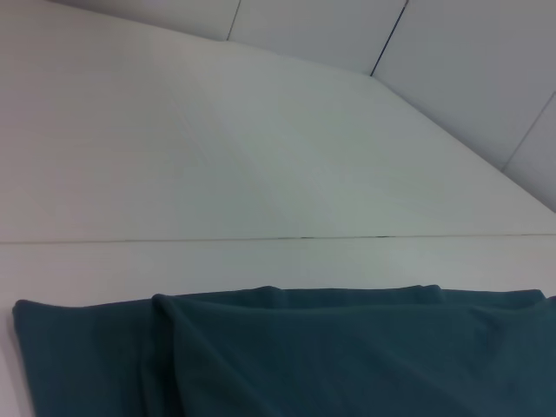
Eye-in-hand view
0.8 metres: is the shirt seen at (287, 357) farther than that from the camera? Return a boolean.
false
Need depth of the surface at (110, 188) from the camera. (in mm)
Roughly 468 millimetres.
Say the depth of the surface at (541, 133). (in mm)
Roughly 952 millimetres.
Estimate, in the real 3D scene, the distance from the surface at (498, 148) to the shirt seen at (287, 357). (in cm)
About 83.1 centimetres, straight-line.
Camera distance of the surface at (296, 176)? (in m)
The camera is 0.635 metres from the surface at (296, 176).
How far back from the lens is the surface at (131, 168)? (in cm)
50.9 centimetres.
